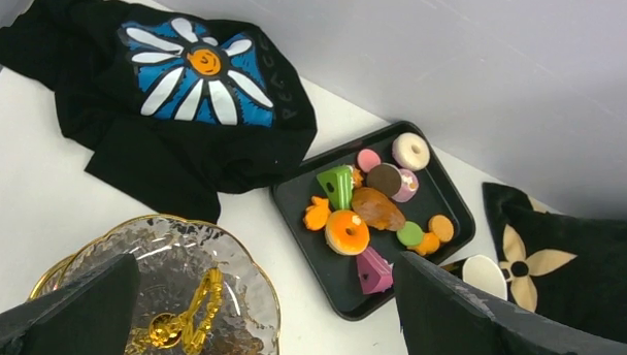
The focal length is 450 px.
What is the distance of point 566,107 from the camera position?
28.86 inches

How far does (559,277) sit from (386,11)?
0.50 m

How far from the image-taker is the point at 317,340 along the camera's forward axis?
59.6cm

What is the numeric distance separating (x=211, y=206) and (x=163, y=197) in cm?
6.4

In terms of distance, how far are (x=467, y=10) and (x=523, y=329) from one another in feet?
2.01

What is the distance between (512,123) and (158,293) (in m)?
0.67

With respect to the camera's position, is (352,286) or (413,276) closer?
(413,276)

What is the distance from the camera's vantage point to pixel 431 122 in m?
0.81

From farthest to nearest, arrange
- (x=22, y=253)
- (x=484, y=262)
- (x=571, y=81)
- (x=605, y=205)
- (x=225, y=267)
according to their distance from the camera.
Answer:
(x=605, y=205)
(x=571, y=81)
(x=484, y=262)
(x=22, y=253)
(x=225, y=267)

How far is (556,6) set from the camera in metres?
0.60

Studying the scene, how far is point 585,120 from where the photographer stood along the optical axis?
2.456 feet

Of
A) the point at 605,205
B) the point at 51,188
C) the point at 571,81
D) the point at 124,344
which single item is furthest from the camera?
the point at 605,205

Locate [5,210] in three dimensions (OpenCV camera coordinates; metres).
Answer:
(-0.347, 0.036, 0.467)

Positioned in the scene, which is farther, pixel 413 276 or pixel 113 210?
pixel 113 210

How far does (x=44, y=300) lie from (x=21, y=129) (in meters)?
0.52

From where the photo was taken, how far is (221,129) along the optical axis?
23.21 inches

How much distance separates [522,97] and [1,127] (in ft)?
2.41

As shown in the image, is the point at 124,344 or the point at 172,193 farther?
the point at 172,193

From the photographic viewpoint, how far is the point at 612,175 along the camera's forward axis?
848 mm

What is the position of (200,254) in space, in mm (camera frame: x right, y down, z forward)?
(-84, 57, 321)

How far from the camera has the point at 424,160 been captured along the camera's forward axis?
2.591 feet

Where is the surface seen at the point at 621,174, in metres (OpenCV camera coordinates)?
(0.541, -0.003, 0.840)

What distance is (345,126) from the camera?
2.534 ft
